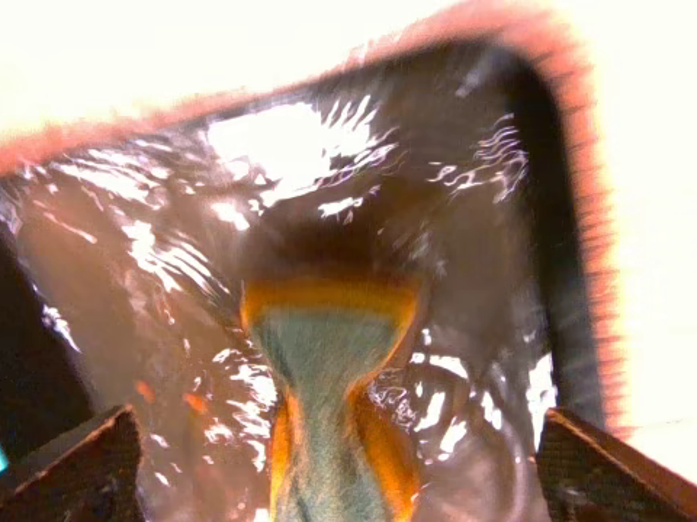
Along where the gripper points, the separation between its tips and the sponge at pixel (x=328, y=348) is 4.4 centimetres.
